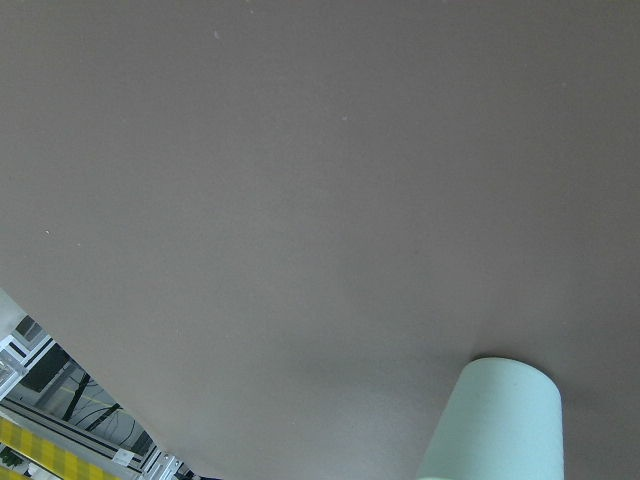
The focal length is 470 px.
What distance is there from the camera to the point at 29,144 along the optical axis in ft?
1.11

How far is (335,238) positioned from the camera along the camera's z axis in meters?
0.27

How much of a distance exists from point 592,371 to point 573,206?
112mm

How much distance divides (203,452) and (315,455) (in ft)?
1.06

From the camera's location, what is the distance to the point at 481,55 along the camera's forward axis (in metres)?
0.17

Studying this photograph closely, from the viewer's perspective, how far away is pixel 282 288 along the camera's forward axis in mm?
325

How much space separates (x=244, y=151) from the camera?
249 mm

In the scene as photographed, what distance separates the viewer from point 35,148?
339mm

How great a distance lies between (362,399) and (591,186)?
0.875 ft

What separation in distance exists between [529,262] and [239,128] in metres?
0.16

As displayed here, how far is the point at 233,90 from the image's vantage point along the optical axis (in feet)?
0.74

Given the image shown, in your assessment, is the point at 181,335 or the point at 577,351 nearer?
the point at 577,351

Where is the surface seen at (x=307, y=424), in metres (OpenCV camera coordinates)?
(-0.013, 0.188, 0.481)

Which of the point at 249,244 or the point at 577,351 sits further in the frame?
the point at 249,244

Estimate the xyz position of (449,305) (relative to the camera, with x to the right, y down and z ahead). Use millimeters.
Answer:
(73, 35, 262)

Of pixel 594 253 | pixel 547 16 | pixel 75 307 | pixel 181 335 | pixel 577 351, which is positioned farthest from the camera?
pixel 75 307

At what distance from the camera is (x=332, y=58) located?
0.19 m

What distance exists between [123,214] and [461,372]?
0.27m

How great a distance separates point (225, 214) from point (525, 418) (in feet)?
0.67

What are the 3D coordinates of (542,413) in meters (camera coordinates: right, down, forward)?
(0.116, 0.089, 0.242)

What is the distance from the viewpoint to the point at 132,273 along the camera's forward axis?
1.353ft

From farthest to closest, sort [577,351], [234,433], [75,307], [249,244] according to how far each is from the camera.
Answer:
[234,433] → [75,307] → [249,244] → [577,351]

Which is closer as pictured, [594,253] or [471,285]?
[594,253]
